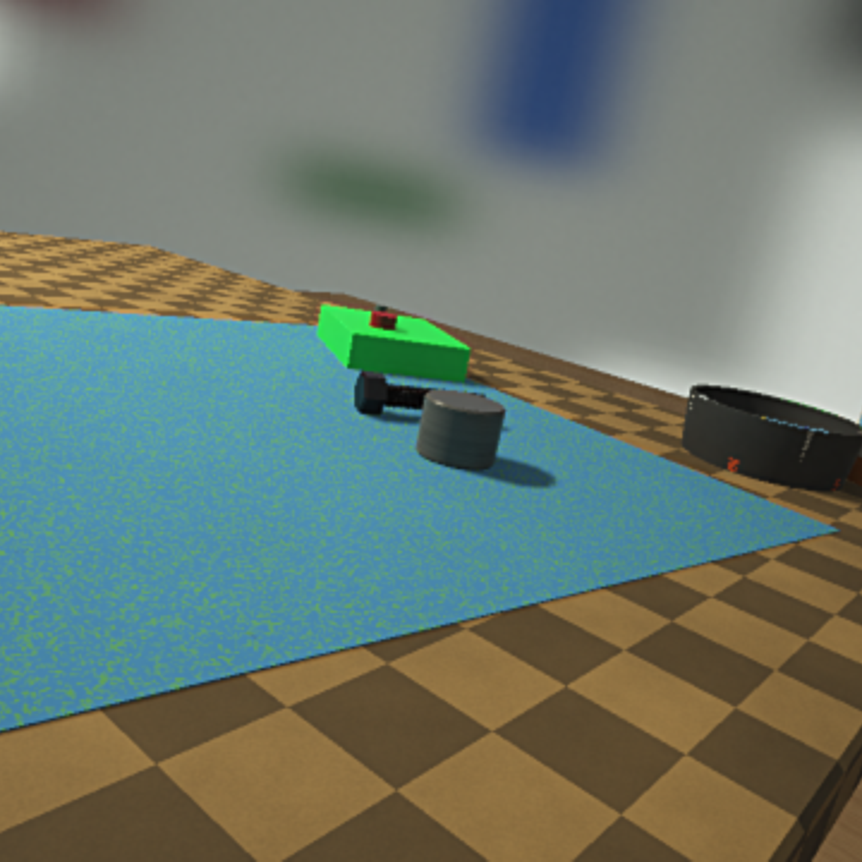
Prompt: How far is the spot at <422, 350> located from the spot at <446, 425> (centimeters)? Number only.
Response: 17.4

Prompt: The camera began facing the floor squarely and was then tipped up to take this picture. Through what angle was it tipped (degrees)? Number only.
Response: 75

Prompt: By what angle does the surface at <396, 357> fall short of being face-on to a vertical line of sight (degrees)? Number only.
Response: 90

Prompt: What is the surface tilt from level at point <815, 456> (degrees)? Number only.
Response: 84

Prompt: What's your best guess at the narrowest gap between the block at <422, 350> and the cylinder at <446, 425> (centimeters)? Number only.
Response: 13.9

